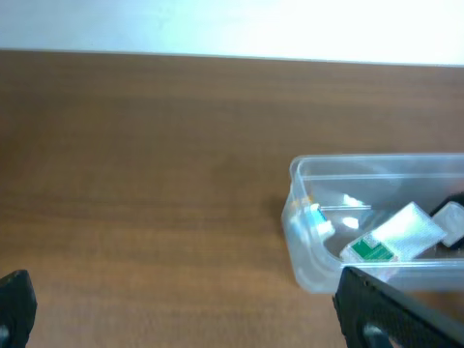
Q1. In 3D, how far are the fingertips from the dark bottle?
A1. about 15.9 inches

